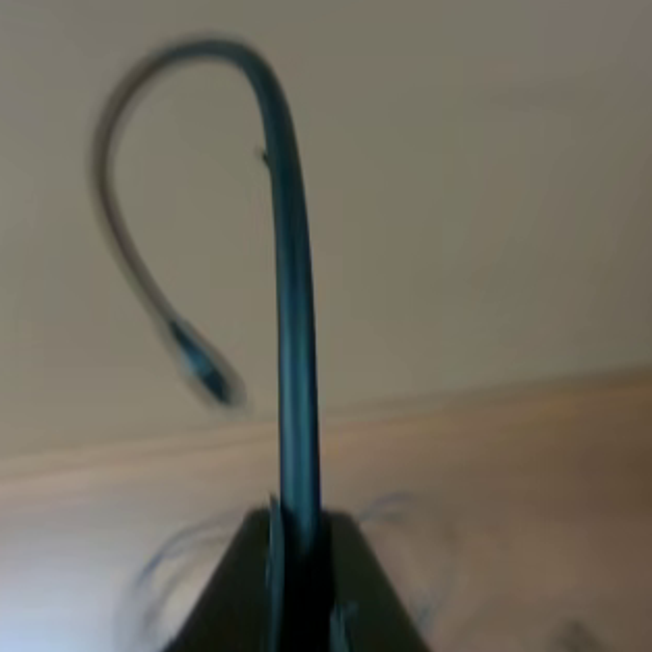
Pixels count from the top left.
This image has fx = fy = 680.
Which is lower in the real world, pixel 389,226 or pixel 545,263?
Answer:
pixel 545,263
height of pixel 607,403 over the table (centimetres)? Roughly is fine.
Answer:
0
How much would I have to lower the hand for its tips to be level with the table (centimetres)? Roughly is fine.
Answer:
50
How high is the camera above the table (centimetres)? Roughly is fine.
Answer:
59
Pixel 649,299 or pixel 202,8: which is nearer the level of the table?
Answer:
pixel 649,299
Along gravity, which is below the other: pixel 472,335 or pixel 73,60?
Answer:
pixel 472,335
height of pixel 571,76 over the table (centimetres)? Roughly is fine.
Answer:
35
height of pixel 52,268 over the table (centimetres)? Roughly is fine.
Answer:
28
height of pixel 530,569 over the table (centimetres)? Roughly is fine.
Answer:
0
